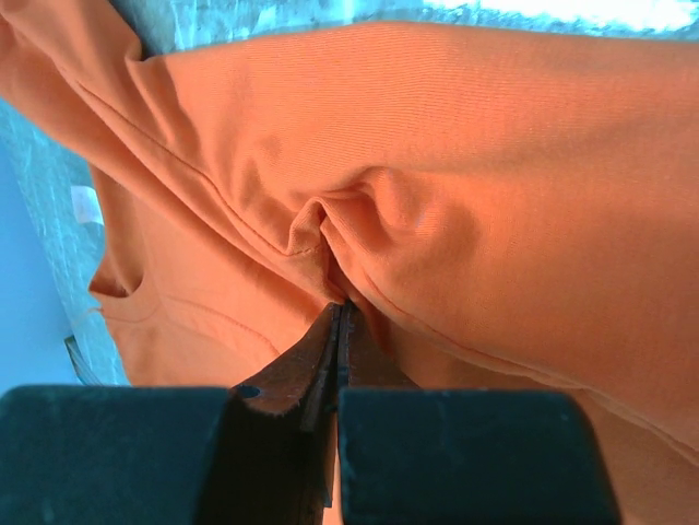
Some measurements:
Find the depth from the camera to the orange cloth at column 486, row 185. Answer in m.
0.094
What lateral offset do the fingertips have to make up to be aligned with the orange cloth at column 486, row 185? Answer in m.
0.034 to the right
